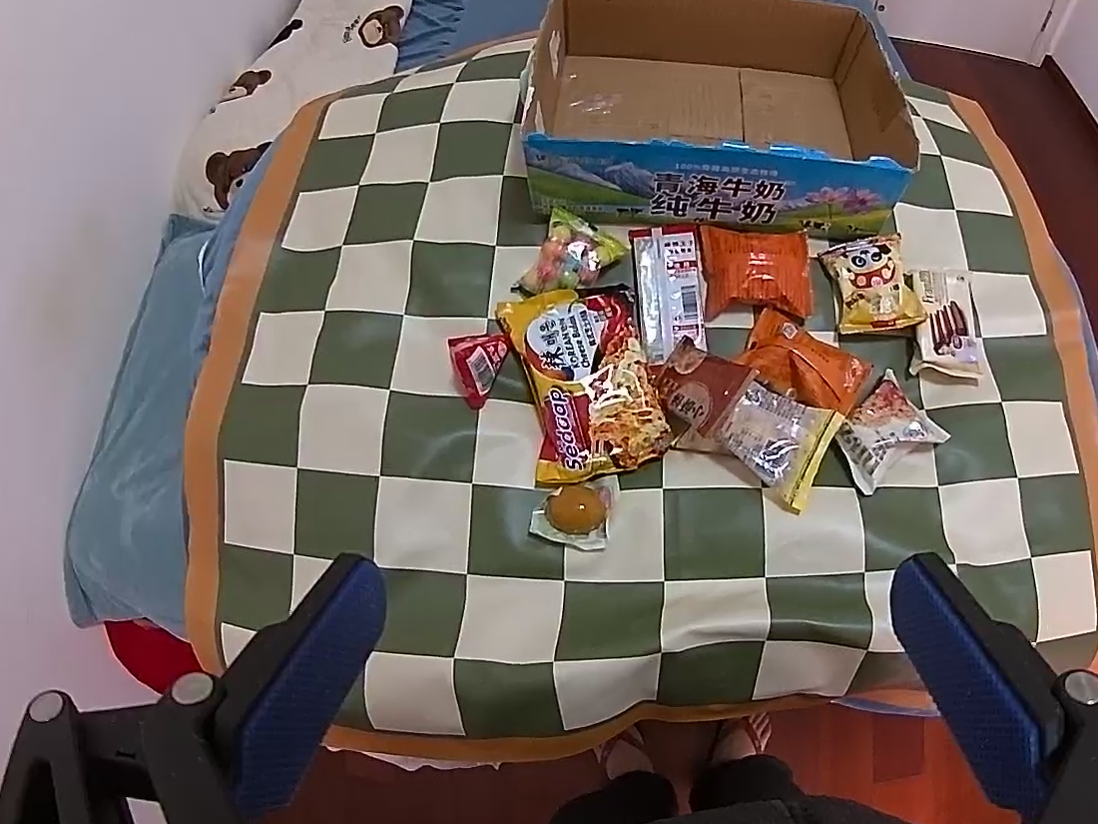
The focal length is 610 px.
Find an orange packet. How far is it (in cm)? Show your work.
Location: (807, 368)
Edge pixels: (749, 334), (857, 396)
Size in pixels = √((857 − 749)² + (396 − 334)²) = 125 px
Actual size ≈ 10.4 cm
Distance = focal length × actual size ÷ size in pixels = 610 × 10.4 ÷ 125 = 50.8 cm
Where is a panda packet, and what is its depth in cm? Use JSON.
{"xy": [878, 300], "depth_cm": 49.9}
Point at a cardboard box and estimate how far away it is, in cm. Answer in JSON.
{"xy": [668, 101], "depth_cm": 59.6}
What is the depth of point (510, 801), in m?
0.909
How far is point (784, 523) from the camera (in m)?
0.440
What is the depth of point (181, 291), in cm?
85.3
